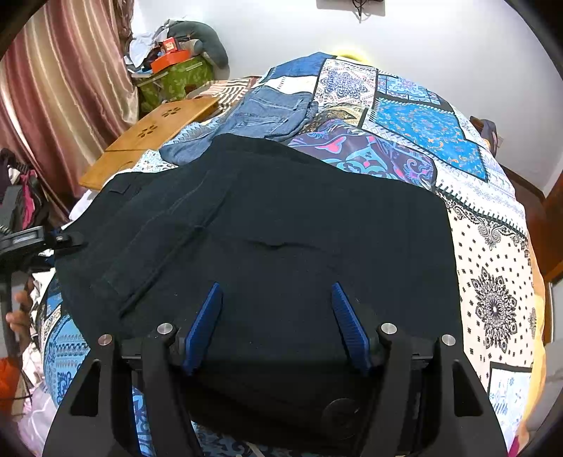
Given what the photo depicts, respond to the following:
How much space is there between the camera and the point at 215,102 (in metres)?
0.668

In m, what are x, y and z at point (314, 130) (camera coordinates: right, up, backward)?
(0.064, 0.164, -0.316)

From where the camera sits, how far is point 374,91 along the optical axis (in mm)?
460

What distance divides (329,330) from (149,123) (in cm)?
85.0

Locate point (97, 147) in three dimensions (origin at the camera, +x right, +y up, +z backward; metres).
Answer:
(-1.234, 0.598, -1.042)

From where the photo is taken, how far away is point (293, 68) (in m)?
0.547

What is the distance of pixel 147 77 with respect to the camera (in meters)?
1.014

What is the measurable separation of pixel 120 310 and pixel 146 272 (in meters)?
0.037

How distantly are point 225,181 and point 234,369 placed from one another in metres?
0.143

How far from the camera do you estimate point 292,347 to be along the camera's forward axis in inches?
4.00

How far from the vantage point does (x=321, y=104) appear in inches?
18.51

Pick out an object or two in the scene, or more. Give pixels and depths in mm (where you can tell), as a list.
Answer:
- patchwork bedspread [493, 281]
- wooden lap tray [158, 134]: 556 mm

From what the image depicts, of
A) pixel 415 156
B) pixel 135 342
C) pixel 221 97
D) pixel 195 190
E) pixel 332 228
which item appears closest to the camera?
pixel 135 342

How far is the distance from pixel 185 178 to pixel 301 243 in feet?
0.436

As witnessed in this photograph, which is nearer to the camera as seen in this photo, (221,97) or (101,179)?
(101,179)

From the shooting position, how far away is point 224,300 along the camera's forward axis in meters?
0.119

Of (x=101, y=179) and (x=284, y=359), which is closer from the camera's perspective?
(x=284, y=359)

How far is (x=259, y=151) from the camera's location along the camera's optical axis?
19.6 cm
